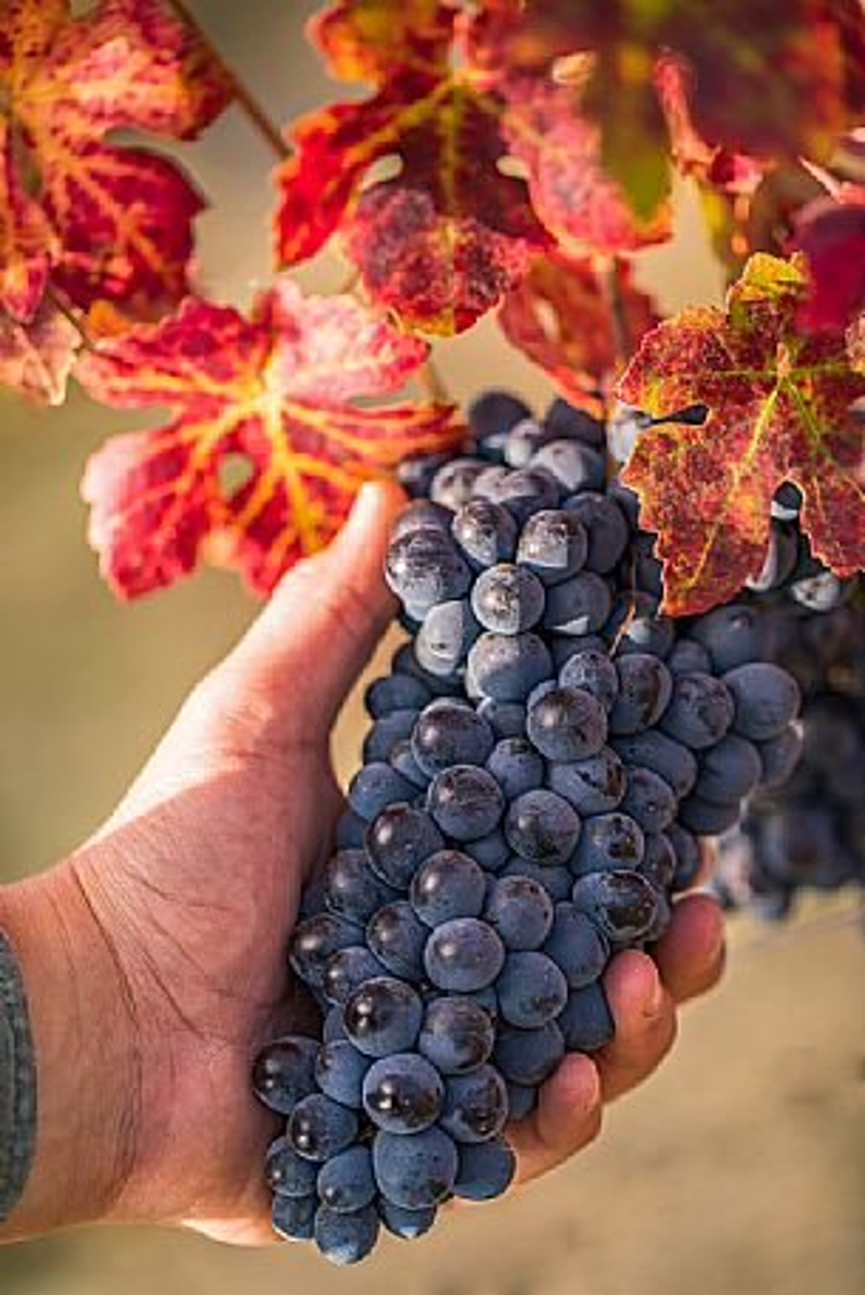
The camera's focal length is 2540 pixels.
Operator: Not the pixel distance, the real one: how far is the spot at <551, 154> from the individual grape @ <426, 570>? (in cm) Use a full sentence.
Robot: The spot at <551, 154> and the individual grape @ <426, 570> sit about 9.0 cm from each other.
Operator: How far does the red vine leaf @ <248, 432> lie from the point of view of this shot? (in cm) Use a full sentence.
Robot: Seen from the camera, the red vine leaf @ <248, 432> lies at a depth of 57.9 cm.
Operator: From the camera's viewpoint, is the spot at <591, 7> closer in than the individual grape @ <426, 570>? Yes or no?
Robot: yes
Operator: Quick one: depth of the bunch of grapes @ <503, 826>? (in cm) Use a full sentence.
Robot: The bunch of grapes @ <503, 826> has a depth from the camera of 51.5 cm.
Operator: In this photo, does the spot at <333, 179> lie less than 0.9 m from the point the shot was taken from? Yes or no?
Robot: yes
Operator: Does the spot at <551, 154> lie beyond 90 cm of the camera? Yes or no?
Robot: no
